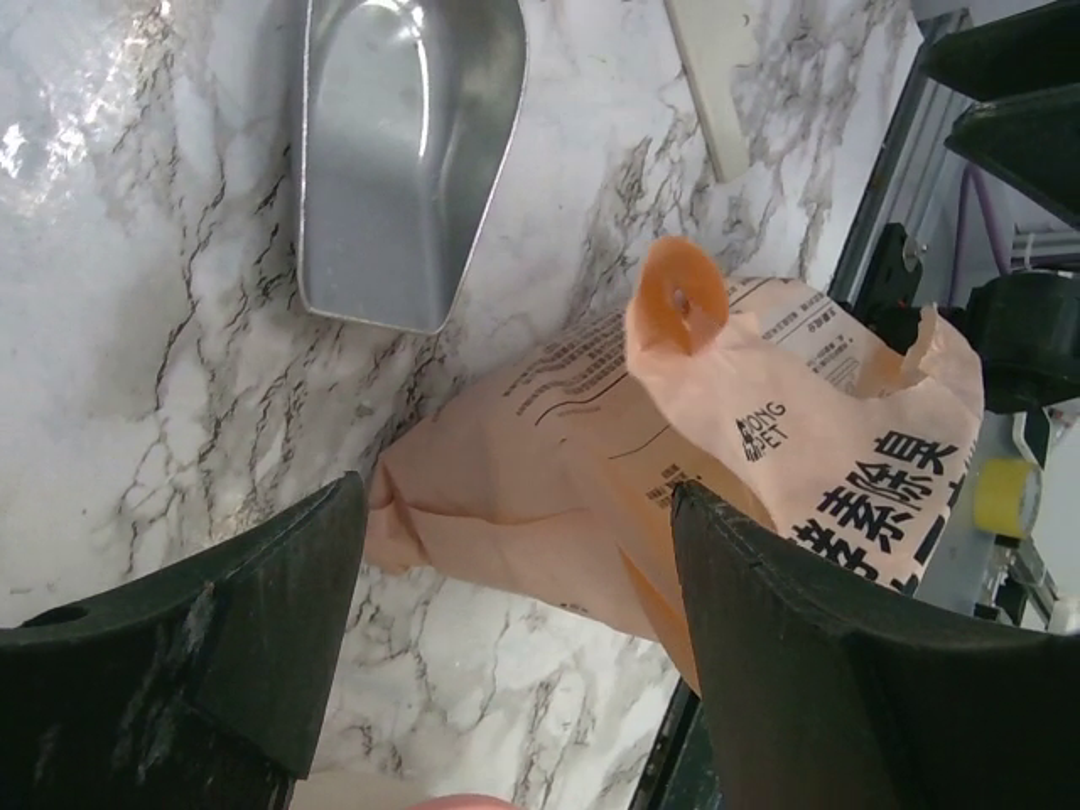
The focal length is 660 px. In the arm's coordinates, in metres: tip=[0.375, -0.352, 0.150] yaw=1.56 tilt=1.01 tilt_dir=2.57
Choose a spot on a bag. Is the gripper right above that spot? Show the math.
Bag: at (530, 490)
Spot straight below the gripper: (311, 446)
Error right in the picture ≈ 0.037 m
Error up in the picture ≈ -0.010 m
Picture right, in the arm's axes = (cos(yaw), sin(yaw)) = (cos(1.56), sin(1.56)) = (0.011, 1.000)
Picture up, in the arm's axes = (-sin(yaw), cos(yaw)) = (-1.000, 0.011)
Move = error right · picture right + error up · picture up = 0.037 · (0.011, 1.000) + (-0.010) · (-1.000, 0.011) = (0.010, 0.037) m
Goal = tip + move = (0.375, -0.352) + (0.010, 0.037) = (0.385, -0.315) m
Length of the move = √(0.010² + 0.037²) = 0.038 m
Lined up (within 0.02 m)? 0.038 ≥ 0.02, so no
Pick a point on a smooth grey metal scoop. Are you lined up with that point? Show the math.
Smooth grey metal scoop: at (414, 83)
Spot straight below the gripper: (311, 446)
Error right in the picture ≈ 0.041 m
Error up in the picture ≈ 0.138 m
Picture right, in the arm's axes = (cos(yaw), sin(yaw)) = (cos(1.56), sin(1.56)) = (0.011, 1.000)
Picture up, in the arm's axes = (-sin(yaw), cos(yaw)) = (-1.000, 0.011)
Move = error right · picture right + error up · picture up = 0.041 · (0.011, 1.000) + 0.138 · (-1.000, 0.011) = (-0.138, 0.043) m
Goal = tip + move = (0.375, -0.352) + (-0.138, 0.043) = (0.237, -0.309) m
Length of the move = √((-0.138)² + 0.043²) = 0.145 m
Lined up (within 0.02 m)? 0.145 ≥ 0.02, so no
